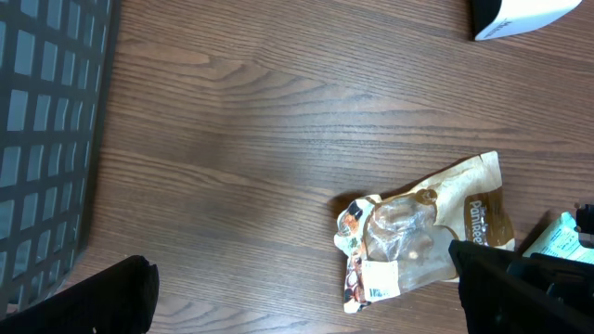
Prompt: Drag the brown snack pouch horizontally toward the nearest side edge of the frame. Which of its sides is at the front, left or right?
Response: Right.

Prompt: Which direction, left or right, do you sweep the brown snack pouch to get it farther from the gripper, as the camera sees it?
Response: Right.

